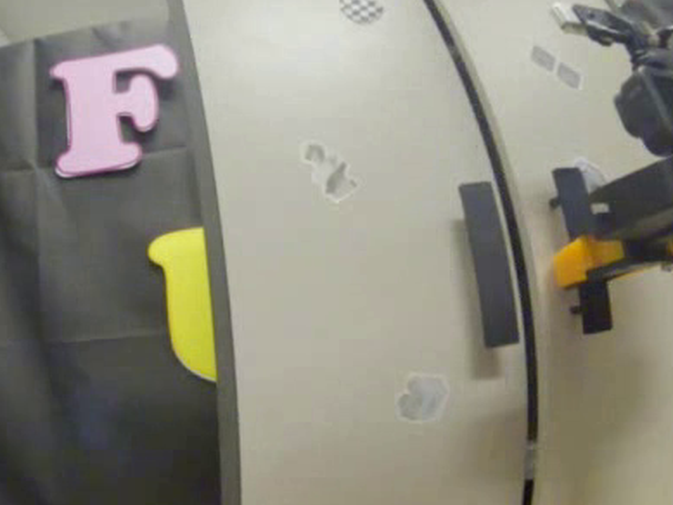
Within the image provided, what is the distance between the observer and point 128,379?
0.945 m

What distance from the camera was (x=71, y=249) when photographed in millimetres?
982

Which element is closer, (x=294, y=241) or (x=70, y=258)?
(x=294, y=241)

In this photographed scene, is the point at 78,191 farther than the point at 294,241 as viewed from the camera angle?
Yes

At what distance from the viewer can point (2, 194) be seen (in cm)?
97.7

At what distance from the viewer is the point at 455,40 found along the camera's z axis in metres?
0.529

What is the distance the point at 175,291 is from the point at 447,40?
71.0 centimetres

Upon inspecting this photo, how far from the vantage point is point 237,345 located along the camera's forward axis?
1.484 feet

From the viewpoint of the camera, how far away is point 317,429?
44.5 centimetres

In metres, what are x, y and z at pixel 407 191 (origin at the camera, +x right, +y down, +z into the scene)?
(0.065, -0.060, 0.488)

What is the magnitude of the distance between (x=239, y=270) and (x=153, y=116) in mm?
782

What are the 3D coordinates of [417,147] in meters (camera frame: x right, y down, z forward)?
(0.079, -0.104, 0.498)

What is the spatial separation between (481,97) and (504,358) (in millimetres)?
265

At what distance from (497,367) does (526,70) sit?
0.320 meters

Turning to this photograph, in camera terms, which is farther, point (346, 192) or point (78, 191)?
point (78, 191)

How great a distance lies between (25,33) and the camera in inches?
94.71

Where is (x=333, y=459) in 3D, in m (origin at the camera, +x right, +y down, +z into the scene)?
(0.009, 0.192, 0.441)

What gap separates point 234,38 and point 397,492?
496mm

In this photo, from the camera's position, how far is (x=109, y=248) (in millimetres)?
1001

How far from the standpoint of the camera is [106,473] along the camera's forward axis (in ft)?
2.955

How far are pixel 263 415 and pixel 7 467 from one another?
743 mm
